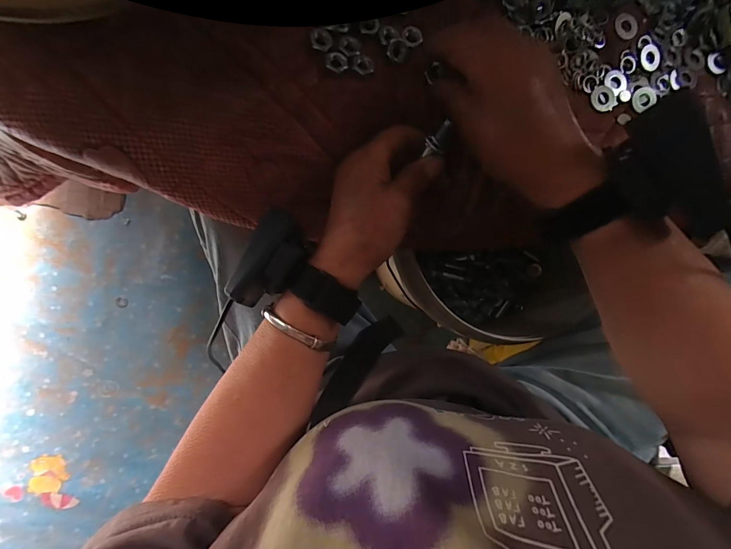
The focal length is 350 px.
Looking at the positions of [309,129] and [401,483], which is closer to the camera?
[401,483]

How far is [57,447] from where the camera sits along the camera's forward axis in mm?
675

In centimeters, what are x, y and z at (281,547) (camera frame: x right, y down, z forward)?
(-3.7, 12.1, 15.6)

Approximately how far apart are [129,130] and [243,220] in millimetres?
90

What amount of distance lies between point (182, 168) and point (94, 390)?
2.160ft

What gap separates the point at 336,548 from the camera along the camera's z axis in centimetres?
15.5

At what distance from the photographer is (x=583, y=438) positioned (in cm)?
21.0

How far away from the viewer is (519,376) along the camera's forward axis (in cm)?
40.1

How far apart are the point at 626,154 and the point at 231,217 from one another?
25.7 cm

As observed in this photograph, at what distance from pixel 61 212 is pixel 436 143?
75.2cm

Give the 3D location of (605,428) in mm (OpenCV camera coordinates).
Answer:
(246, 157, 359)

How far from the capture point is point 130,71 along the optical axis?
225 mm

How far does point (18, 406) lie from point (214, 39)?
808mm

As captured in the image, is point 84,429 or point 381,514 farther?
point 84,429

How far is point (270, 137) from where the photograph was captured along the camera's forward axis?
0.25m

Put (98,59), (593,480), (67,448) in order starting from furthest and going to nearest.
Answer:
(67,448) → (98,59) → (593,480)

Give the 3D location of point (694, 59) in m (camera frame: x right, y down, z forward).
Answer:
(0.295, -0.193, 0.315)

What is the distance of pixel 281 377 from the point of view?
0.24 metres

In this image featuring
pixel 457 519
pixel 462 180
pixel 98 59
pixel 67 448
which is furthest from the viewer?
pixel 67 448

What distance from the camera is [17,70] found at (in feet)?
0.68

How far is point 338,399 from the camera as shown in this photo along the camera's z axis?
1.086ft

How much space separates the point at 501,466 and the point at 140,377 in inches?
29.31
